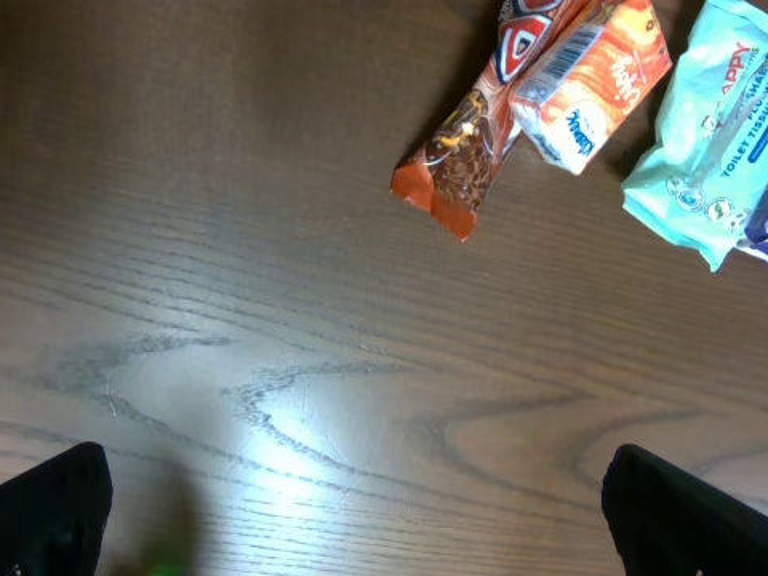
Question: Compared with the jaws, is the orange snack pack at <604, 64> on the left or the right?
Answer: Right, judging by the image.

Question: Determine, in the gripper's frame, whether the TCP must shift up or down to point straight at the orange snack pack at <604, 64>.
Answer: You'd move up.

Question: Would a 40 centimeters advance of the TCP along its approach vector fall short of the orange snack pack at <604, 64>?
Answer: no

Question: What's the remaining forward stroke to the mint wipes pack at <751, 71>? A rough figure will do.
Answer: 0.20 meters ahead.

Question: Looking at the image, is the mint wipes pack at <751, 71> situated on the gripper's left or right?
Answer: The mint wipes pack at <751, 71>? right.

